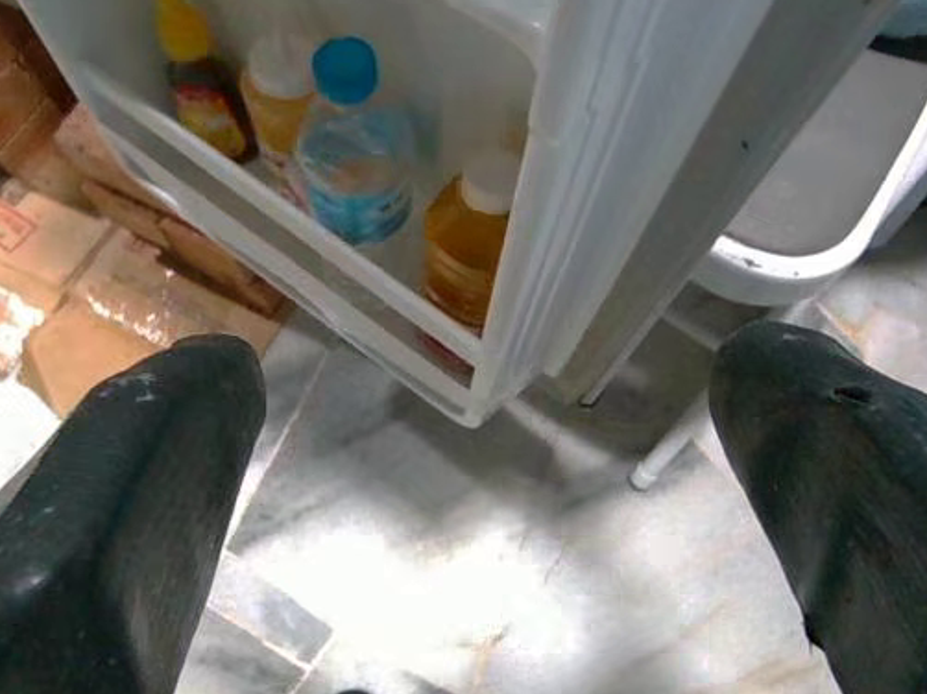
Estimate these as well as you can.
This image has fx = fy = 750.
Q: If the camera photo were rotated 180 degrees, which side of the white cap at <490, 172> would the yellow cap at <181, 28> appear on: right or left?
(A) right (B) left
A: (A)
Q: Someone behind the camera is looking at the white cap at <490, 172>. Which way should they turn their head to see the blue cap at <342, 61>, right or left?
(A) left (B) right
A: (A)
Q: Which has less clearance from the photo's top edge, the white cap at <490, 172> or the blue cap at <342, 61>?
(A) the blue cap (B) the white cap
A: (A)
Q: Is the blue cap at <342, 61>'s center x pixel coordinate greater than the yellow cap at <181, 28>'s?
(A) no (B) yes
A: (B)
